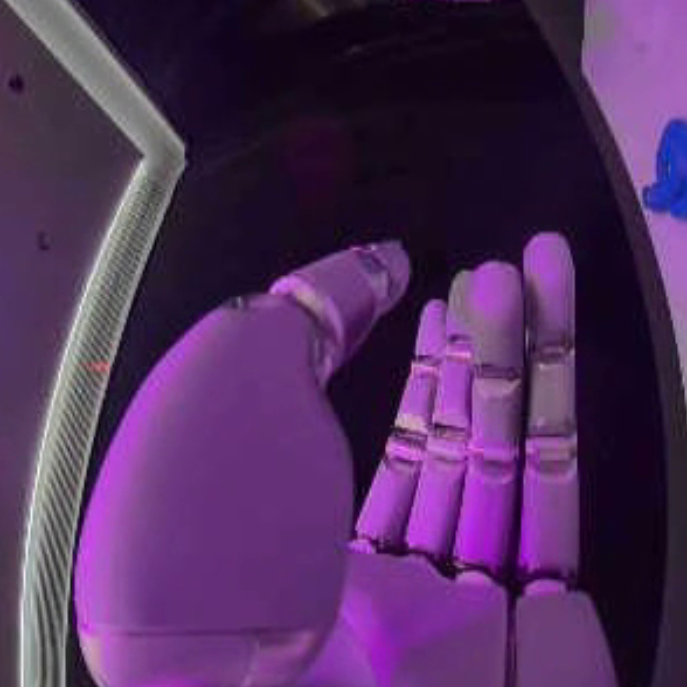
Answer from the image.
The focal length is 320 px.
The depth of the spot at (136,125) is 144.3 centimetres.
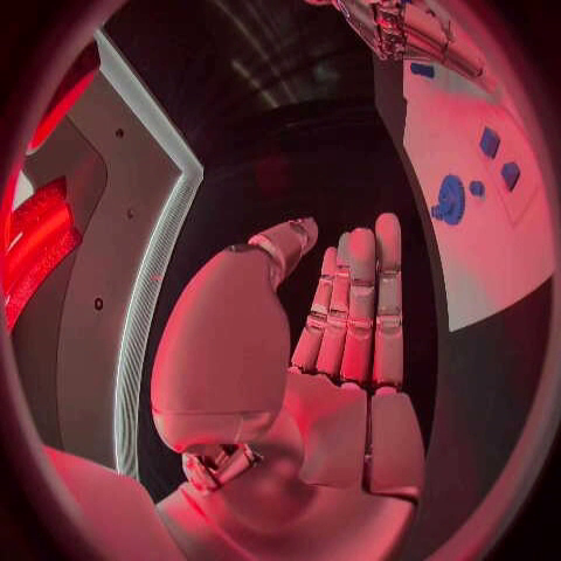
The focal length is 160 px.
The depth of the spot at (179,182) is 142.5 centimetres.
